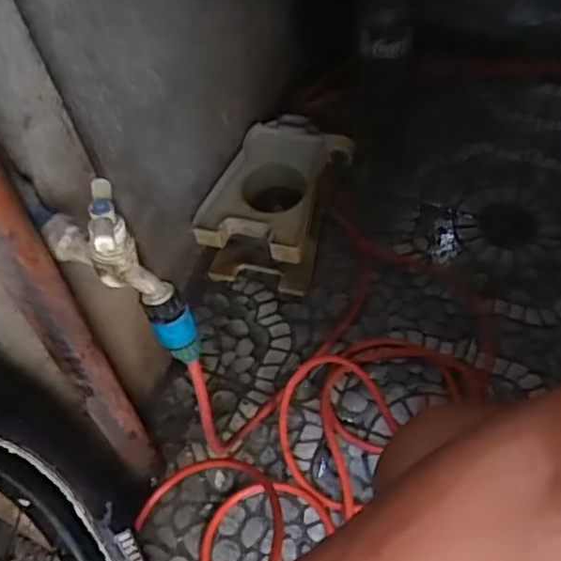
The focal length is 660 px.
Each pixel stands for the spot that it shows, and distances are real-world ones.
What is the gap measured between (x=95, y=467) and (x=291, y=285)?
39.9cm

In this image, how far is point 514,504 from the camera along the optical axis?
1.267 ft

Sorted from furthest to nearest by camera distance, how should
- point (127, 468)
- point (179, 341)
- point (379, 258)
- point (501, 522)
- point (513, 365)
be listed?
point (379, 258) > point (513, 365) > point (127, 468) > point (179, 341) > point (501, 522)

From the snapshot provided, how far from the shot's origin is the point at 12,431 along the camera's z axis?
1.766 feet

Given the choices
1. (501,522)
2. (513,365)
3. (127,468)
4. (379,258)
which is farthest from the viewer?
(379,258)

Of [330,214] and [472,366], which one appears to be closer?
[472,366]

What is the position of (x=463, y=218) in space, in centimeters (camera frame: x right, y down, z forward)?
(29.6, -10.0, 104.6)

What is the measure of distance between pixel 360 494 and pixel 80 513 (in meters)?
0.338

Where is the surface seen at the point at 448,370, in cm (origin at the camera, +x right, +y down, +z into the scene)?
(23.1, 12.4, 87.9)

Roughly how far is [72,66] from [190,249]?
0.345 meters

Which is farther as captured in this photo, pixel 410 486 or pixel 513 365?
pixel 513 365

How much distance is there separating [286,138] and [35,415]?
60.0cm

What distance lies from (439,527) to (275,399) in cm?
48.7

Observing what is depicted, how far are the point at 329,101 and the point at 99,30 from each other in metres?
0.589

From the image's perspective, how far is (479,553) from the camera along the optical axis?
0.404 m

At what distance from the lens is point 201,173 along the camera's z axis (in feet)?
3.101

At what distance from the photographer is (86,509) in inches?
25.23

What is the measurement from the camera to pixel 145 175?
2.726ft

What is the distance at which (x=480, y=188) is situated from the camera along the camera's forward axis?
1.085 meters

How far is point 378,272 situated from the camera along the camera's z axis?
3.327 ft

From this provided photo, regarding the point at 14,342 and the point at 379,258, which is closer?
the point at 14,342

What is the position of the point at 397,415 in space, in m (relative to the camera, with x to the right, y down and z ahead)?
(0.154, 0.178, 0.847)

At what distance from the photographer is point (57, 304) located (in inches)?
20.95
